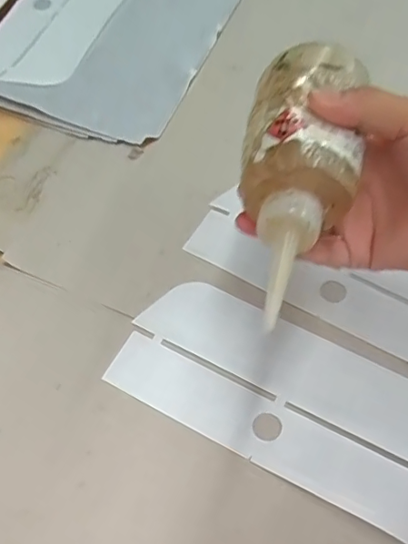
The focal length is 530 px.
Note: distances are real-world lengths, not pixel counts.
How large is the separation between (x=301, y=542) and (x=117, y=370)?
0.16 m

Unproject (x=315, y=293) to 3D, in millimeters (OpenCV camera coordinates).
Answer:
(78, 17, 380)

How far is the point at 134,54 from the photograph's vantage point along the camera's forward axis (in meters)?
0.51

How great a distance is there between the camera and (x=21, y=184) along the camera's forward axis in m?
0.44

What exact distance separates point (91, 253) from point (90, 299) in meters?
0.04

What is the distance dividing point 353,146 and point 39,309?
227mm

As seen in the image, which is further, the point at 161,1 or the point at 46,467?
the point at 161,1

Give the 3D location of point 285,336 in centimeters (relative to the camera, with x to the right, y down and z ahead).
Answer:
(5.5, 4.5, 36.2)

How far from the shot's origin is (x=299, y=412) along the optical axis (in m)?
0.33

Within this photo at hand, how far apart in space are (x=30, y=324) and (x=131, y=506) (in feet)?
0.47

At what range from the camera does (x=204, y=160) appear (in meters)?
0.56

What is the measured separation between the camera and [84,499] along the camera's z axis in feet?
0.98

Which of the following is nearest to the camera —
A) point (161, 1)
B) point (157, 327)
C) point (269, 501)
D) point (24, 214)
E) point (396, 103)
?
point (396, 103)

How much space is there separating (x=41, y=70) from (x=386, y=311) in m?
0.36

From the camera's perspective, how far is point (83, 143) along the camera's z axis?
46.1 cm

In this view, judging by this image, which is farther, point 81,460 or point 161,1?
point 161,1

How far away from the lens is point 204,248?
0.40 m

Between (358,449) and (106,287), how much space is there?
0.20 meters

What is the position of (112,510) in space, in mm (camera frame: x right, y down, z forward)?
(-55, 143, 298)

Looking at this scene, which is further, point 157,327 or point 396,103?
point 157,327

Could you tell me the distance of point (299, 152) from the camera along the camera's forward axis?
0.26 metres

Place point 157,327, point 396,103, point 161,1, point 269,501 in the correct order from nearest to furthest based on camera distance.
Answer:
point 396,103 < point 269,501 < point 157,327 < point 161,1

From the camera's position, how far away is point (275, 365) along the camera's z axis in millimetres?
349
